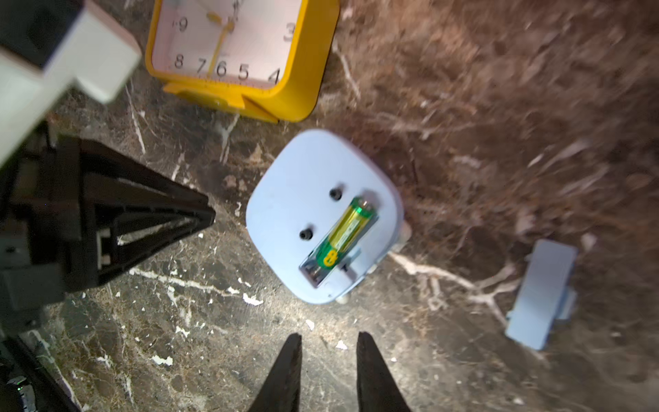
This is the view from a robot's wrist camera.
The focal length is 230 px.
Q: What's the distance to the yellow clock near 302,71 from the camera position? A rough figure will do.
A: 16 centimeters
Q: The point at 487,354 is less than 35 centimeters from camera, true?
A: yes
Q: Find the distance between the blue cover near 541,295 and the camera. A rough figure will do.
A: 13 centimeters
Q: Tell me the distance between the camera and the pale blue alarm near 313,213. A rough figure will do.
A: 14 centimeters
Q: Quick one: depth of the green-and-gold battery near 342,235? A rough figure will do.
A: 13 centimeters
Q: I'd like the distance from the camera to the point at 404,187. A rough figure will do.
A: 16 centimeters
Q: Please give distance of the green-and-gold battery near 342,235 from the pale blue alarm near 313,213. A rough figure will do.
A: 2 centimeters
